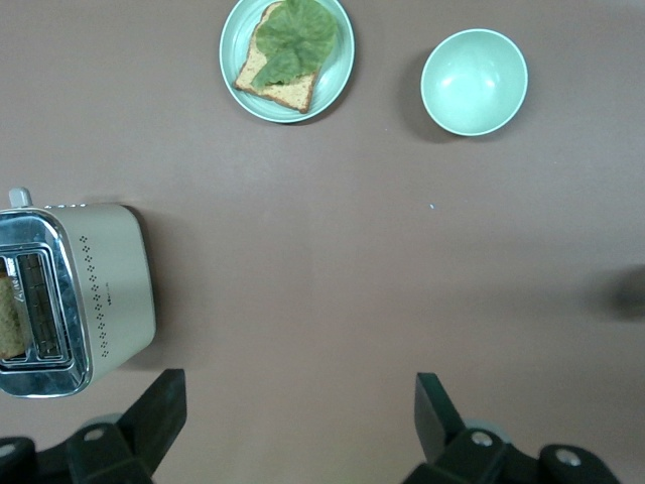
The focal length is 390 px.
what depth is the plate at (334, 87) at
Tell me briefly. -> 56.7cm from the camera.
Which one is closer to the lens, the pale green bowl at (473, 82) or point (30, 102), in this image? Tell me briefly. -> Closer: the pale green bowl at (473, 82)
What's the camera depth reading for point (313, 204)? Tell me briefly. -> Somewhere near 61.1cm.
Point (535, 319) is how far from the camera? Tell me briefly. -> Its depth is about 59.4cm.
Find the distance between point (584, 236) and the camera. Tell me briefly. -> Maybe 56.8cm.
